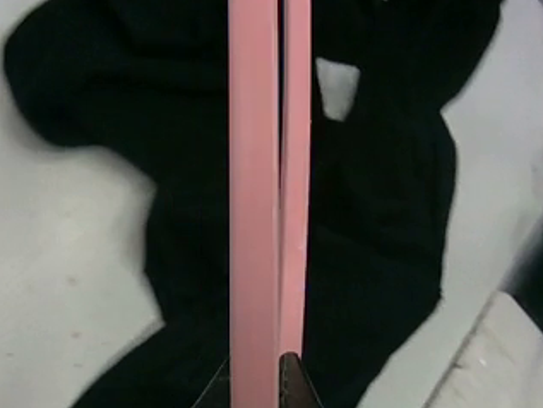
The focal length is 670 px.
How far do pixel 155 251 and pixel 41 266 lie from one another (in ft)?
0.20

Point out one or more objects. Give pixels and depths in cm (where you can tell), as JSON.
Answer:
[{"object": "hanger", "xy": [259, 124]}, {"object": "t-shirt", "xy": [387, 194], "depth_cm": 45.3}]

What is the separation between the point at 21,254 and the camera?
1.139ft

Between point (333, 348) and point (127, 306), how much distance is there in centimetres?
12.7

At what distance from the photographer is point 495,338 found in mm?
485

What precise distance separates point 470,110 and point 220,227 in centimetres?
30.4

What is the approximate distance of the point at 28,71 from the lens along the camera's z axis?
0.37 meters

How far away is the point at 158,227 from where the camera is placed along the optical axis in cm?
37.7

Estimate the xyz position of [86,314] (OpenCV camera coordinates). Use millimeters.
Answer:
(-97, 58, 350)

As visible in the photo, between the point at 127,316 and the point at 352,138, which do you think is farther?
the point at 352,138

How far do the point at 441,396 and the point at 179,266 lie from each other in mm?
201

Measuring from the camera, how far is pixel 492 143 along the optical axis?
1.929 ft

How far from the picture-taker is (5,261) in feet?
1.12

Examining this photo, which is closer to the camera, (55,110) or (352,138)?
(55,110)

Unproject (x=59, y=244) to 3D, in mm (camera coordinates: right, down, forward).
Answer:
(-113, 22, 359)

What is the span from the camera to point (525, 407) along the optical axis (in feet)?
1.55

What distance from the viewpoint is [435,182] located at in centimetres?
48.0

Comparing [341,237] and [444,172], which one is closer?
[341,237]
